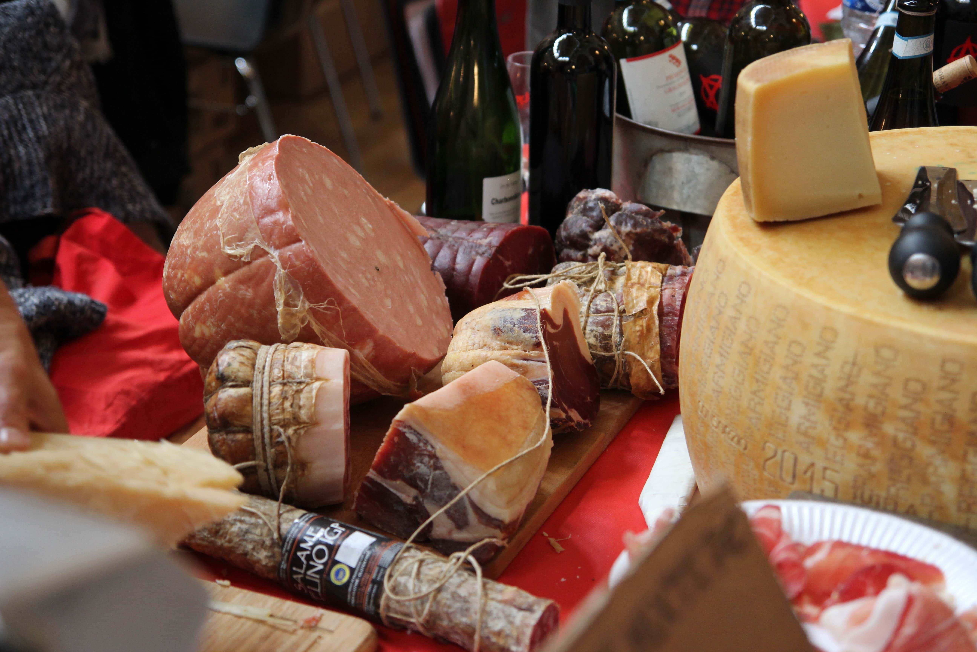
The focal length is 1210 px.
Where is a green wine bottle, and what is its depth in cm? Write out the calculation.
Pixel: (704, 65)
Edge pixels: (700, 18), (710, 135)
Apparent size = sqrt((710 - 700)**2 + (135 - 18)**2) = 117 px
Physical size ~ 12.1 cm
Distance from the camera = focal length * physical size / apparent size = 1210 * 12.1 / 117 = 125.1 cm
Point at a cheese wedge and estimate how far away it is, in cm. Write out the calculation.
Pixel: (804, 135)
Edge pixels: (802, 47), (806, 217)
Apparent size = sqrt((806 - 802)**2 + (217 - 47)**2) = 170 px
Physical size ~ 11.4 cm
Distance from the camera = focal length * physical size / apparent size = 1210 * 11.4 / 170 = 81.1 cm
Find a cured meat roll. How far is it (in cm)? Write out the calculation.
Pixel: (308, 269)
Edge pixels: (187, 216), (450, 329)
Apparent size = sqrt((450 - 187)**2 + (329 - 216)**2) = 286 px
Physical size ~ 23.9 cm
Distance from the camera = focal length * physical size / apparent size = 1210 * 23.9 / 286 = 101.1 cm
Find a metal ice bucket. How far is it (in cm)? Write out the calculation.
Pixel: (671, 167)
Edge pixels: (614, 155), (733, 180)
Apparent size = sqrt((733 - 614)**2 + (180 - 155)**2) = 122 px
Physical size ~ 11.3 cm
Distance from the camera = focal length * physical size / apparent size = 1210 * 11.3 / 122 = 112.1 cm
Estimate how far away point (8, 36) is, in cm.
153.9
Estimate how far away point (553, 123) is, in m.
1.191
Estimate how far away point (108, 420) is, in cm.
145.1
